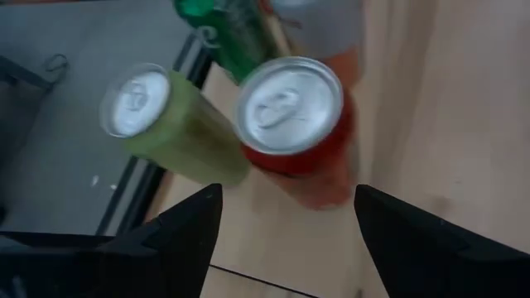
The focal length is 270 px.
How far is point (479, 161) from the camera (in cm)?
23.7
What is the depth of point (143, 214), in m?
0.33
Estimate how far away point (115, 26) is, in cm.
206.7
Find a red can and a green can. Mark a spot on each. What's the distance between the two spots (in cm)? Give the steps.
Red can: pixel (295, 122), depth ≈ 12.7 cm
Green can: pixel (157, 114), depth ≈ 16.2 cm
Difference across the image ≈ 8.0 cm
Depth difference = 16.2 − 12.7 = 3.5 cm
Distance = √(difference across the image² + depth difference²) = √(8.0² + 3.5²) = 8.7 cm
